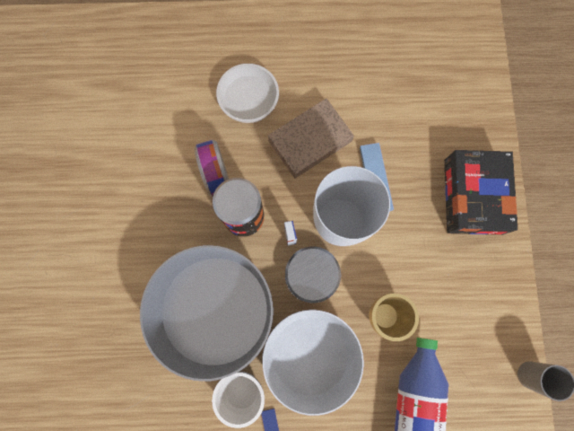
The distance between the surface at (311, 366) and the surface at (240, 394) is 114 mm.
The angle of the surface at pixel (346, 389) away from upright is 7 degrees.
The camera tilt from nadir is 11 degrees.
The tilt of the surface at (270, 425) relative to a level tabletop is 0 degrees.
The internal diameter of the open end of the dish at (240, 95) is 95 mm.
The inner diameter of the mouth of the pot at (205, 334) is 177 mm.
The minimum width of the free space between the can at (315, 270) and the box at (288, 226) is 13 mm.
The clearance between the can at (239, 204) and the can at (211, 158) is 4 mm.
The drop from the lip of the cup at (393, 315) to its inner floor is 65 mm.
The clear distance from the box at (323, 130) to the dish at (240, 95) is 29 mm.
